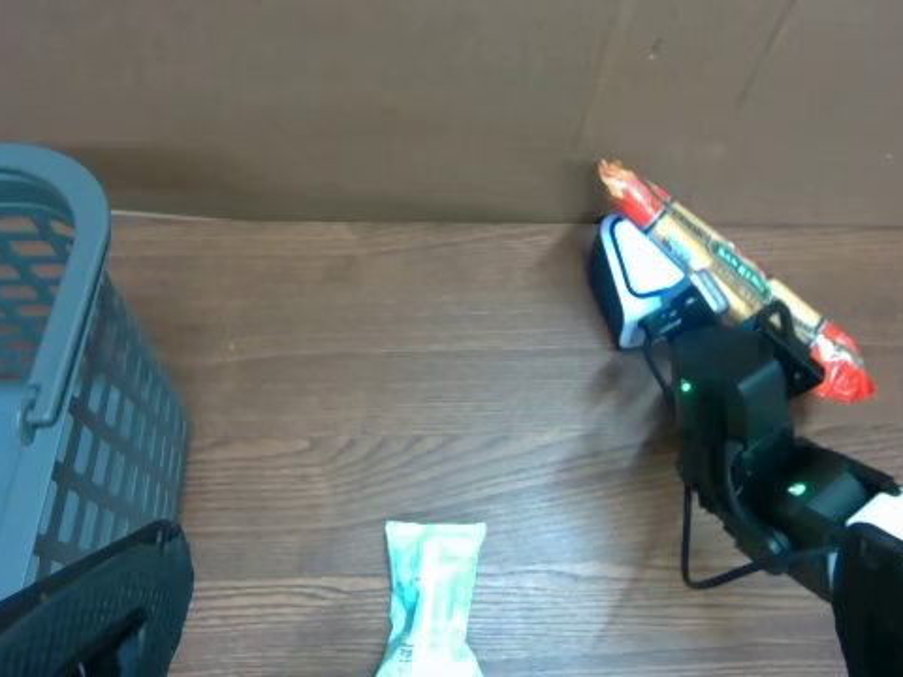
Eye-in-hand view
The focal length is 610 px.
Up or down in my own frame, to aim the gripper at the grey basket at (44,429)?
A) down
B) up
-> A
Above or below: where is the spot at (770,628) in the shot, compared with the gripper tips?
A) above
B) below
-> B
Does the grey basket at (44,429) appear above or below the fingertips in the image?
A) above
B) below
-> A
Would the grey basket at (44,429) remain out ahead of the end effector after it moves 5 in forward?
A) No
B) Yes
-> B
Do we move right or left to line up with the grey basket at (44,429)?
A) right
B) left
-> B
